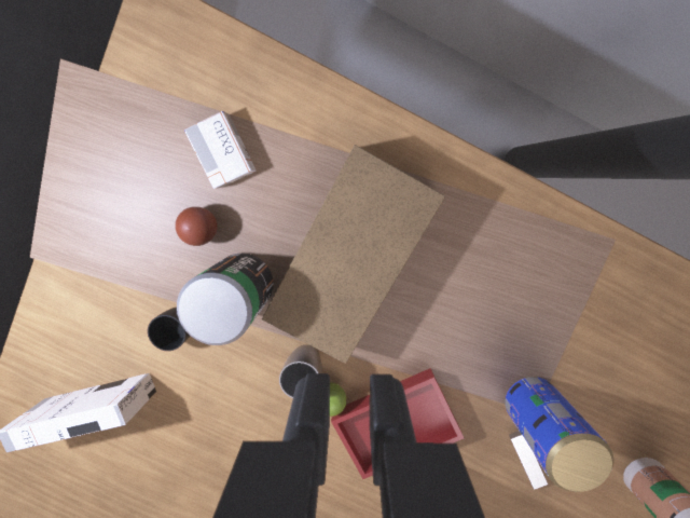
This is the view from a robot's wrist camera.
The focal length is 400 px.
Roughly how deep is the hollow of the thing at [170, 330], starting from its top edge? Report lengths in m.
0.034
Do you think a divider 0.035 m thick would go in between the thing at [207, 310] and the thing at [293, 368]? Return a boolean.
True
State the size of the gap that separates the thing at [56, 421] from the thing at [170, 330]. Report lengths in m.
0.061
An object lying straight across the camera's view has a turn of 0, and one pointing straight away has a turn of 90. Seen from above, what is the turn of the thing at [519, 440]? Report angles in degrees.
64
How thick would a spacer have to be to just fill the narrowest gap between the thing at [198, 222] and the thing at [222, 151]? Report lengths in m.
0.026
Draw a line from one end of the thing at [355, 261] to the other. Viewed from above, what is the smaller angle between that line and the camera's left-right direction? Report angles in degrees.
61
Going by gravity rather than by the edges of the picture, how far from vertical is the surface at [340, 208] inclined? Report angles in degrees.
90
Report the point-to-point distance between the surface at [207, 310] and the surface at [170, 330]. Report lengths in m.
0.155
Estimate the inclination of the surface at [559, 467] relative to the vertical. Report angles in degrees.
90
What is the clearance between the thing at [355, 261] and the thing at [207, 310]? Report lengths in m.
0.005
